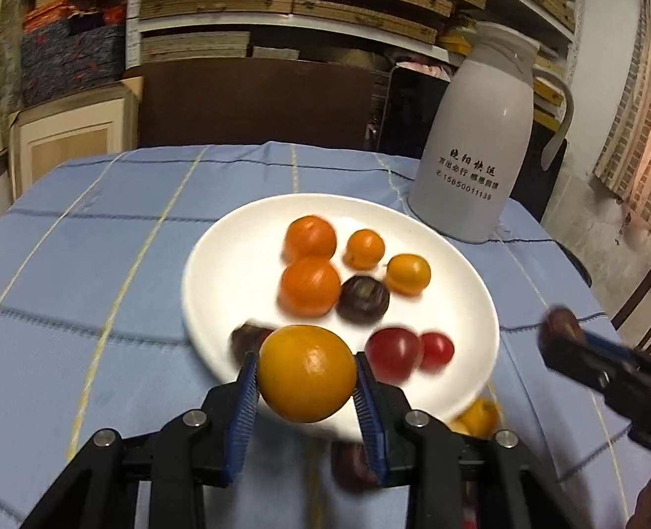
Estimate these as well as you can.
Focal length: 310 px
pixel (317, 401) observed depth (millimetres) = 94
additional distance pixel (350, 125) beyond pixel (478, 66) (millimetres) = 769
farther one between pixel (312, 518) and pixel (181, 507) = pixel (312, 518)
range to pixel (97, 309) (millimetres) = 204
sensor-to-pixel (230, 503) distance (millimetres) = 125
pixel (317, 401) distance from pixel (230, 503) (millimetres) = 104
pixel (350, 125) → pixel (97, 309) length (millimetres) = 1051
